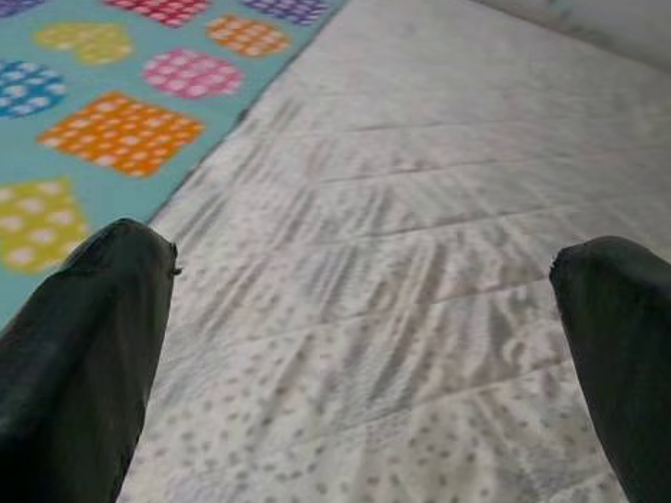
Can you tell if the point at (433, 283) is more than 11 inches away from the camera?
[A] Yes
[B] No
[A]
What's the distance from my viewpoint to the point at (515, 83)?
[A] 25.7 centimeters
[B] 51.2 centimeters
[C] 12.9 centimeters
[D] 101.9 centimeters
[D]
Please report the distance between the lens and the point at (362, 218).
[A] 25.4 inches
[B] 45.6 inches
[A]
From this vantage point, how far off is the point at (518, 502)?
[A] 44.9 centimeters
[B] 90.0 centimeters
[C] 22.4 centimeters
[A]
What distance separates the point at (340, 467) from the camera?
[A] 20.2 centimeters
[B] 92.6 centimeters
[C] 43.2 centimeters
[C]
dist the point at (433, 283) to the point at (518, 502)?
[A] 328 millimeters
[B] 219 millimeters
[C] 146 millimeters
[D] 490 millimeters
[B]
